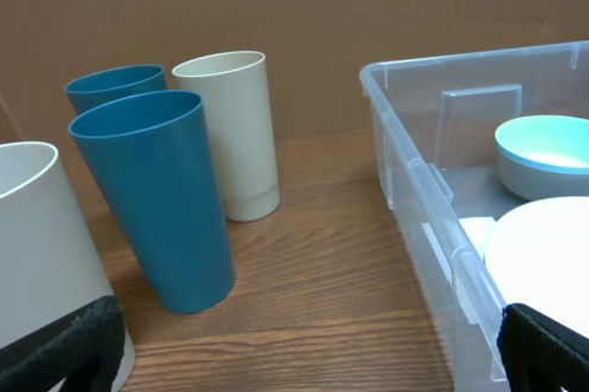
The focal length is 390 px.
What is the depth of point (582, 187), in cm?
34.7
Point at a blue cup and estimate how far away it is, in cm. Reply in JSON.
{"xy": [142, 139], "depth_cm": 23.2}
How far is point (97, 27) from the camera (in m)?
0.527
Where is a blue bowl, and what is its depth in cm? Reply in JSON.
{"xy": [564, 154], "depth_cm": 41.8}
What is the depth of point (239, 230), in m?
0.415
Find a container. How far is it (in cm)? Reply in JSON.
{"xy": [446, 97], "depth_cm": 43.4}
